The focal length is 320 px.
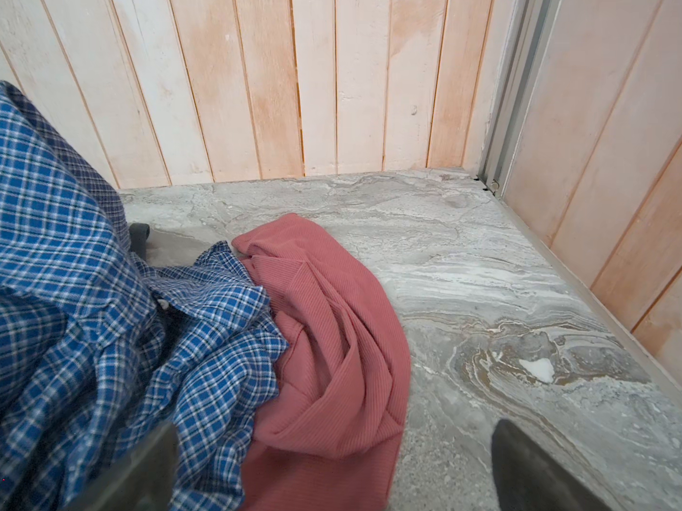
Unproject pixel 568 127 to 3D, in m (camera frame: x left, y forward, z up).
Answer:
(-0.253, 0.363, 0.133)

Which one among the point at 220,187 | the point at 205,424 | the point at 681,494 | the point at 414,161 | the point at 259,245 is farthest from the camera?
the point at 414,161

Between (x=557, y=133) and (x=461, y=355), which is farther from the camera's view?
(x=557, y=133)

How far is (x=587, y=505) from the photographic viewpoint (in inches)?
2.45

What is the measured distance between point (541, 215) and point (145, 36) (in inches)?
20.76

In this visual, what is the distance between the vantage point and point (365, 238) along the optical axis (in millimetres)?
341

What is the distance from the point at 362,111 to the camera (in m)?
0.441

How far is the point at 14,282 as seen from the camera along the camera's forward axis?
4.78 inches

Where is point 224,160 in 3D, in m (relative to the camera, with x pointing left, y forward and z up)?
(0.169, 0.461, 0.130)

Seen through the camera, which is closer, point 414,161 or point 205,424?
point 205,424

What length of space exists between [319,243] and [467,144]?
30.6cm

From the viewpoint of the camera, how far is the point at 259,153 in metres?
0.461

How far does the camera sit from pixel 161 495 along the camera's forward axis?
2.85 inches

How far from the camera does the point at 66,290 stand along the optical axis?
125mm

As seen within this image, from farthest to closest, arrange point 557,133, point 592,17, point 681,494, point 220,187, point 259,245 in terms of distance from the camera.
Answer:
point 220,187 → point 557,133 → point 592,17 → point 259,245 → point 681,494

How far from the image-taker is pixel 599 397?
0.207 metres

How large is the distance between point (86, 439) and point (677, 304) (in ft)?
1.295

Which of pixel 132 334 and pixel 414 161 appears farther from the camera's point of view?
pixel 414 161

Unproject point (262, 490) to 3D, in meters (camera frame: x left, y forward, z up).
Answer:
(0.037, 0.148, -0.102)

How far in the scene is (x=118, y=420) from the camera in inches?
4.94

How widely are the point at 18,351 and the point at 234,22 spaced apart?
391 mm

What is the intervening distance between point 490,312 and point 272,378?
7.16 inches

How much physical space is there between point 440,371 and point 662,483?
0.118 m
